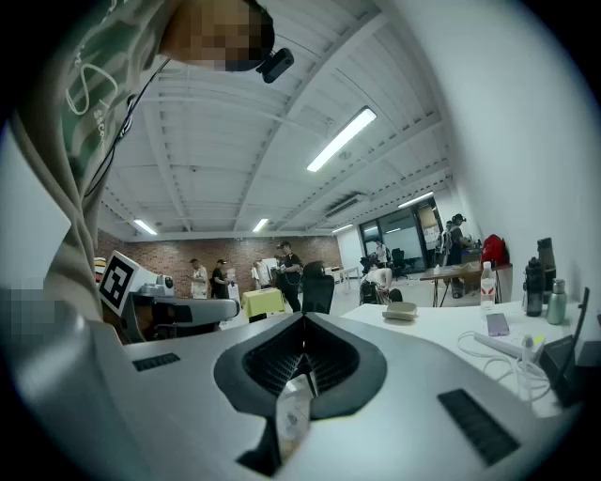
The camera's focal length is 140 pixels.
What's the distance from my viewpoint to the surface at (217, 165)?
Options: 6.8 ft | 3.7 ft

6.8 ft

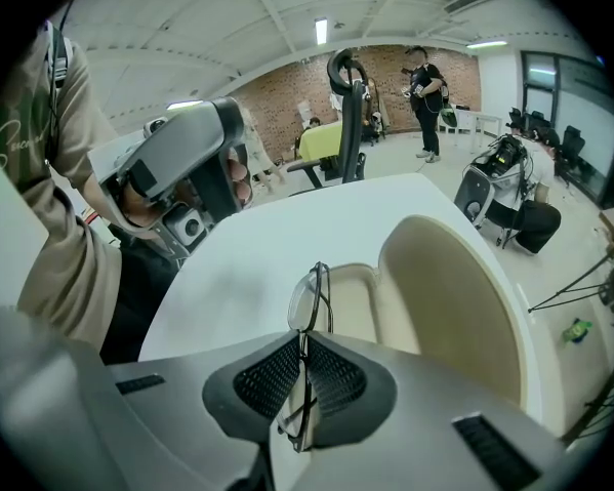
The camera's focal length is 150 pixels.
What's the distance from my viewpoint to the surface at (381, 227)?
Options: 0.8 ft | 0.5 ft | 1.1 ft | 1.6 ft

0.8 ft

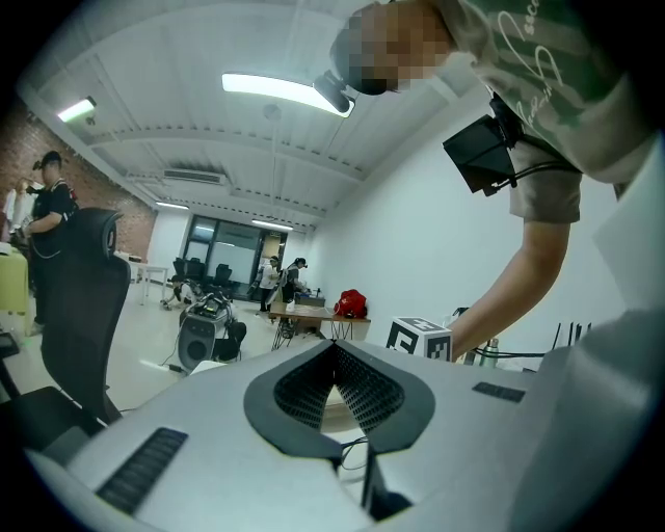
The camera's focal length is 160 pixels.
What's the distance from my viewpoint to the surface at (257, 316)?
Options: 16.9 ft | 11.5 ft

11.5 ft

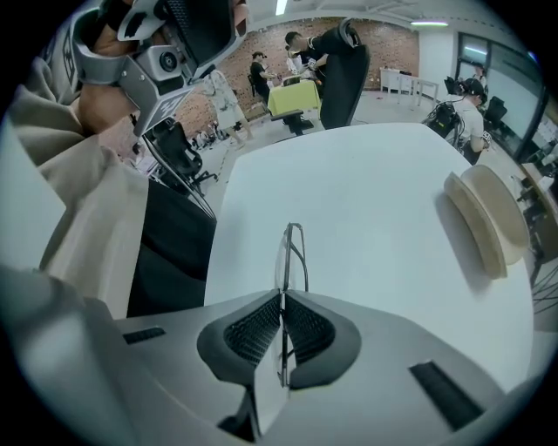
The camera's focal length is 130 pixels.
What's the distance from my viewpoint to the surface at (291, 204)?
Options: 0.7 ft | 0.3 ft

0.7 ft

